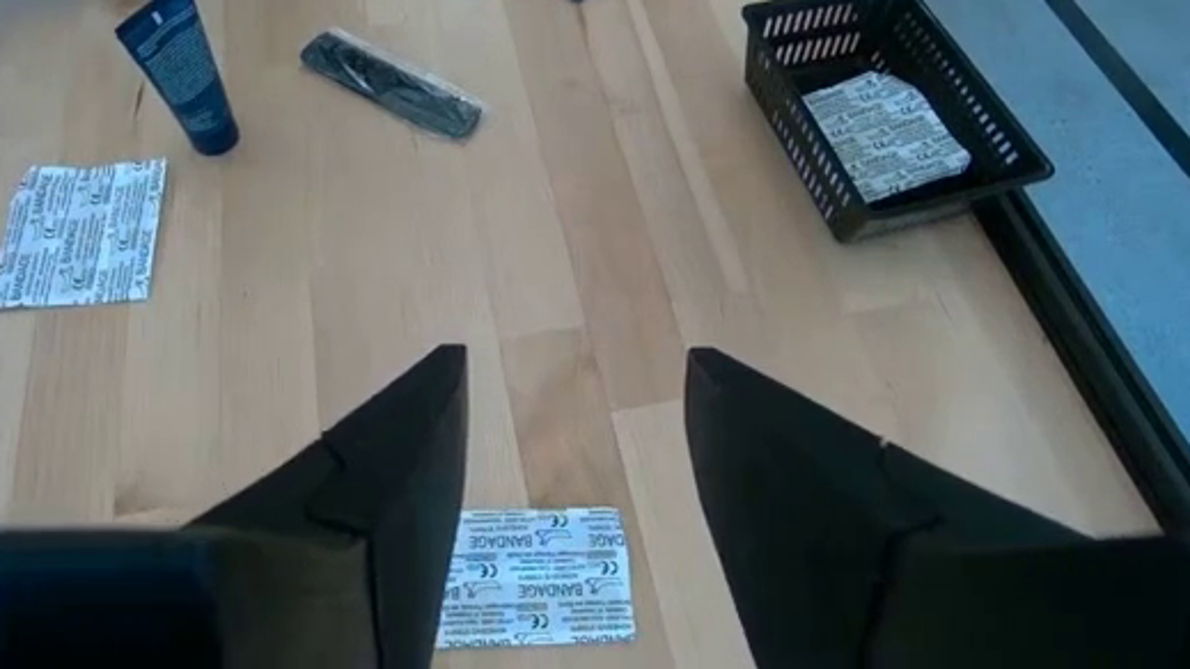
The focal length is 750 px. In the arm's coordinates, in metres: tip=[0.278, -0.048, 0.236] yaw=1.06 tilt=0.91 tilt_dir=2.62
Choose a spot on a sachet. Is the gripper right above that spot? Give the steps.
Sachet: at (530, 578)
Where the gripper would land: (531, 597)
Error right in the image: about 0.001 m
Error up in the image: about 0.007 m
Image right, in the arm's axes = (cos(yaw), sin(yaw)) = (cos(1.06), sin(1.06)) = (0.489, 0.872)
Image up, in the arm's axes = (-sin(yaw), cos(yaw)) = (-0.872, 0.489)
Move = error right * image right + error up * image up = 0.001 * (0.489, 0.872) + 0.007 * (-0.872, 0.489) = (-0.006, 0.004) m
Goal = tip + move = (0.278, -0.048) + (-0.006, 0.004) = (0.272, -0.044) m
Length of the move = sqrt((-0.006)^2 + 0.004^2) = 0.007 m
Lined up (within 0.02 m)? 0.007 < 0.02, so yes
